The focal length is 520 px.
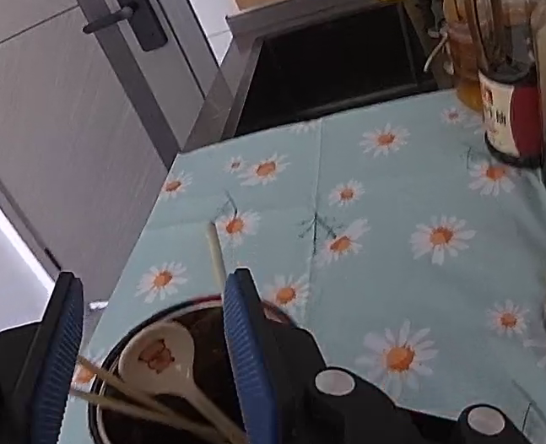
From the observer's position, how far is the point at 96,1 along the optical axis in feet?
3.69

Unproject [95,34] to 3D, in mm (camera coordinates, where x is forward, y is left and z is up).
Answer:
(1185, 435, 472)

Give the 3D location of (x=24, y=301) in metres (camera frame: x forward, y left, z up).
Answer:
(1.742, 0.896, -0.315)

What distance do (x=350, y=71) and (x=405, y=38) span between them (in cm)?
14.0

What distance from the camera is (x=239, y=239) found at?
1.861 ft

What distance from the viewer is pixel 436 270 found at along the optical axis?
0.44 meters

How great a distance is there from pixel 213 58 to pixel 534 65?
91.1cm

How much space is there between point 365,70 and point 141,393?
0.94 m

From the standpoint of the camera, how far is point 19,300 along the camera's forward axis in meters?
1.71

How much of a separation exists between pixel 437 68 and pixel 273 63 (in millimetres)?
430

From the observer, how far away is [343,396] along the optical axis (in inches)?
3.30

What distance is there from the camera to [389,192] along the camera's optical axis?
1.787 feet

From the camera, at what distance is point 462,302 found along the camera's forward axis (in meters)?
0.41

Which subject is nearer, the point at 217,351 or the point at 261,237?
the point at 217,351

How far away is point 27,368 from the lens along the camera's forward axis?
8.3 centimetres

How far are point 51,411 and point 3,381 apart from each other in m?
0.01

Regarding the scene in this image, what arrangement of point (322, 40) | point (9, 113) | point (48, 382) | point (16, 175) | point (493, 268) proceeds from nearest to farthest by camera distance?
point (48, 382) < point (493, 268) < point (322, 40) < point (9, 113) < point (16, 175)

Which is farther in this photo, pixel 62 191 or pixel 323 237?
pixel 62 191

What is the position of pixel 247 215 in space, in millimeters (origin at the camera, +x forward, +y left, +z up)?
(595, 29, 7)

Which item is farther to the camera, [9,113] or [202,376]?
[9,113]

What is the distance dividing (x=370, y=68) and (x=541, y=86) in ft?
2.27

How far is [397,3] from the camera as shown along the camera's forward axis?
0.96 metres

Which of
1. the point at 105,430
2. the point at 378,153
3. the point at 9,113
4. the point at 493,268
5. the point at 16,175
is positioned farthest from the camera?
the point at 16,175
